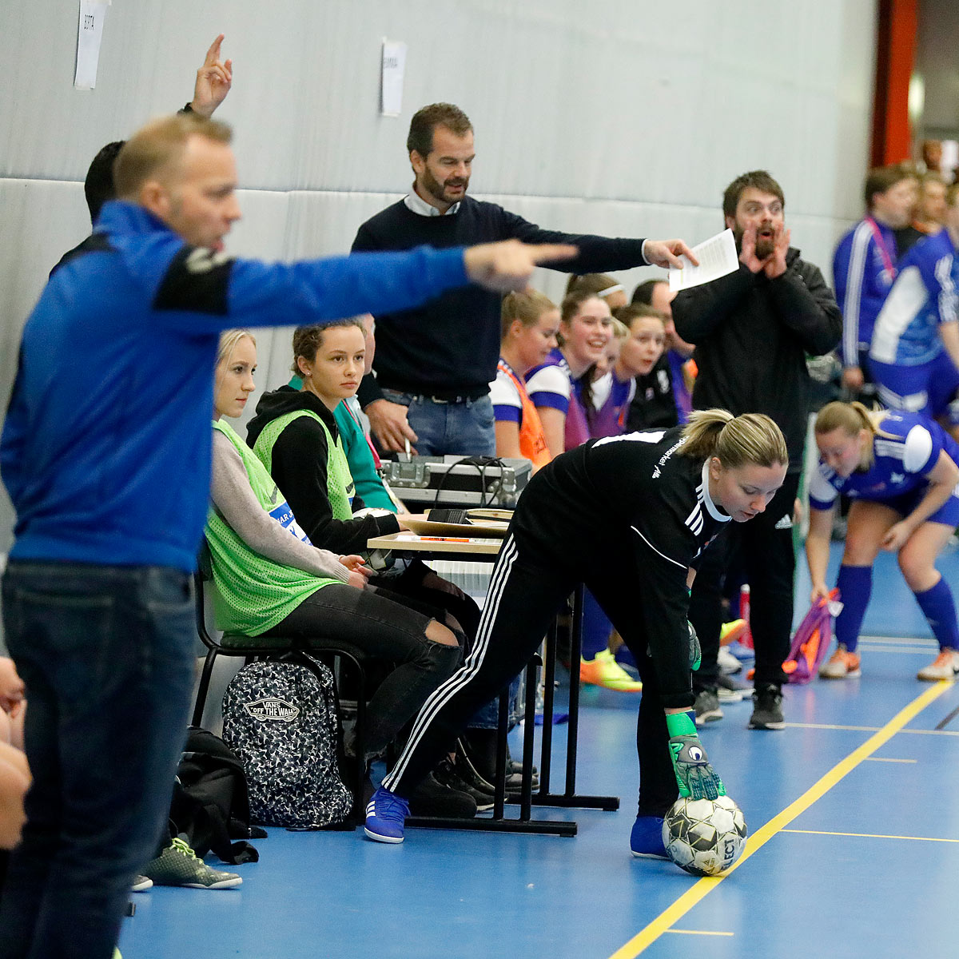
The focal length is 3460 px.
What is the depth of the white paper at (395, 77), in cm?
1405.6
